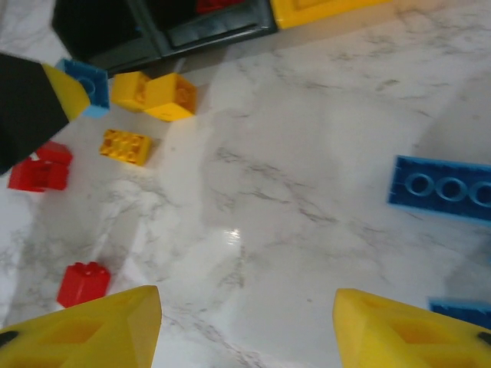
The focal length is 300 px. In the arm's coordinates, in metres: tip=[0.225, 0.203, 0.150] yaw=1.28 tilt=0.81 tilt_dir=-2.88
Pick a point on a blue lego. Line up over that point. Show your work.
Blue lego: at (90, 77)
Going straight down, the gripper lands at: (342, 279)
Offset right in the picture ≈ -0.144 m
Offset up in the picture ≈ 0.141 m
Picture right, in the arm's axes = (cos(yaw), sin(yaw)) = (cos(1.28), sin(1.28)) = (0.287, 0.958)
Picture up, in the arm's axes = (-sin(yaw), cos(yaw)) = (-0.958, 0.287)
Move = offset right * picture right + offset up * picture up = -0.144 * (0.287, 0.958) + 0.141 * (-0.958, 0.287) = (-0.176, -0.097) m
Goal = tip + move = (0.225, 0.203) + (-0.176, -0.097) = (0.049, 0.106) m
Length of the move = sqrt((-0.176)^2 + (-0.097)^2) = 0.201 m
Already lined up (within 0.02 m)? 0.201 >= 0.02, so no
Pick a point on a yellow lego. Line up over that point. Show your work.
Yellow lego: at (123, 146)
Going straight down, the gripper lands at: (342, 279)
Offset right in the picture ≈ -0.209 m
Offset up in the picture ≈ 0.127 m
Picture right, in the arm's axes = (cos(yaw), sin(yaw)) = (cos(1.28), sin(1.28)) = (0.287, 0.958)
Picture up, in the arm's axes = (-sin(yaw), cos(yaw)) = (-0.958, 0.287)
Move = offset right * picture right + offset up * picture up = -0.209 * (0.287, 0.958) + 0.127 * (-0.958, 0.287) = (-0.182, -0.164) m
Goal = tip + move = (0.225, 0.203) + (-0.182, -0.164) = (0.043, 0.039) m
Length of the move = sqrt((-0.182)^2 + (-0.164)^2) = 0.245 m
Already lined up (within 0.02 m)? 0.245 >= 0.02, so no
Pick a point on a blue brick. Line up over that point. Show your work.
Blue brick: at (472, 312)
Going straight down, the gripper lands at: (342, 279)
Offset right in the picture ≈ 0.070 m
Offset up in the picture ≈ -0.014 m
Picture right, in the arm's axes = (cos(yaw), sin(yaw)) = (cos(1.28), sin(1.28)) = (0.287, 0.958)
Picture up, in the arm's axes = (-sin(yaw), cos(yaw)) = (-0.958, 0.287)
Move = offset right * picture right + offset up * picture up = 0.070 * (0.287, 0.958) + (-0.014) * (-0.958, 0.287) = (0.034, 0.063) m
Goal = tip + move = (0.225, 0.203) + (0.034, 0.063) = (0.259, 0.266) m
Length of the move = sqrt(0.034^2 + 0.063^2) = 0.072 m
Already lined up (within 0.02 m)? 0.072 >= 0.02, so no
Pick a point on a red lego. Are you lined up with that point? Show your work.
Red lego: at (86, 281)
Going straight down, the gripper lands at: (342, 279)
Offset right in the picture ≈ -0.239 m
Offset up in the picture ≈ -0.010 m
Picture right, in the arm's axes = (cos(yaw), sin(yaw)) = (cos(1.28), sin(1.28)) = (0.287, 0.958)
Picture up, in the arm's axes = (-sin(yaw), cos(yaw)) = (-0.958, 0.287)
Move = offset right * picture right + offset up * picture up = -0.239 * (0.287, 0.958) + (-0.010) * (-0.958, 0.287) = (-0.059, -0.232) m
Goal = tip + move = (0.225, 0.203) + (-0.059, -0.232) = (0.166, -0.029) m
Length of the move = sqrt((-0.059)^2 + (-0.232)^2) = 0.239 m
Lined up (within 0.02 m)? 0.239 >= 0.02, so no
